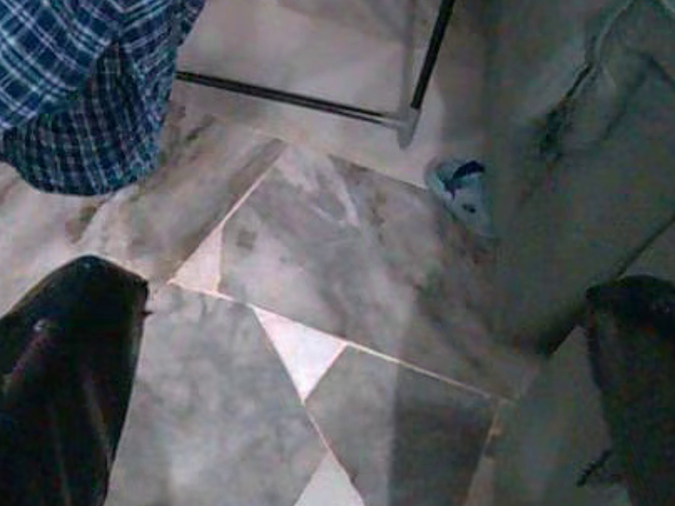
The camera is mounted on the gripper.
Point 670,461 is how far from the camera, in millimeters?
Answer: 80 millimeters
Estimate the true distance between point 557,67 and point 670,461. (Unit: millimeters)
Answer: 684 millimeters
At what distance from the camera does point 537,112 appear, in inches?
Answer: 29.1 inches
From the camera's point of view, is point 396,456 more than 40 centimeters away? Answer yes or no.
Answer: yes
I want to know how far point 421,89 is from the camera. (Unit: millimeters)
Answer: 1060 millimeters
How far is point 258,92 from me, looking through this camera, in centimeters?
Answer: 109.7 centimeters
